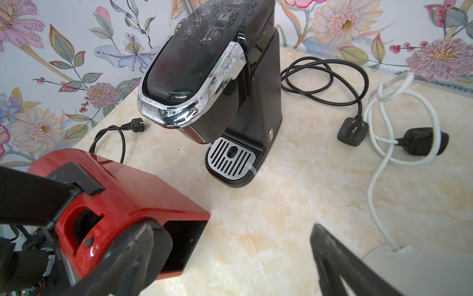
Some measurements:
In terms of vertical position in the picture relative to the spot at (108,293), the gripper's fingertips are further up.
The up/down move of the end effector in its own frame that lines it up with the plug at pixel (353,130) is 2.8 centimeters down.
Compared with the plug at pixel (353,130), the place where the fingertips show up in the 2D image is lower.
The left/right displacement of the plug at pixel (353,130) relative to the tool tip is 22.2 centimeters to the right.
